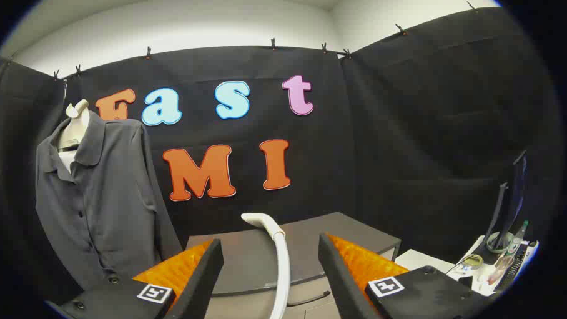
Query: How far is the spot at 232,275 from where the picture was taken in metres? Use a full sentence.
Result: From the viewpoint of this photo, the spot at 232,275 is 0.397 m away.
Query: How far is the spot at 376,146 from where the picture was taken in metres? Use a full sentence.
Result: From the viewpoint of this photo, the spot at 376,146 is 1.230 m away.
Query: How far is the spot at 150,209 from where the picture was taken in metres? Use a full sentence.
Result: From the viewpoint of this photo, the spot at 150,209 is 0.378 m away.
Query: How far is the spot at 439,175 from where the picture was taken in metres? Use a full sentence.
Result: From the viewpoint of this photo, the spot at 439,175 is 0.855 m away.
Query: How far is the spot at 241,208 from where the picture was taken in metres? Use a full sentence.
Result: From the viewpoint of this photo, the spot at 241,208 is 1.141 m away.
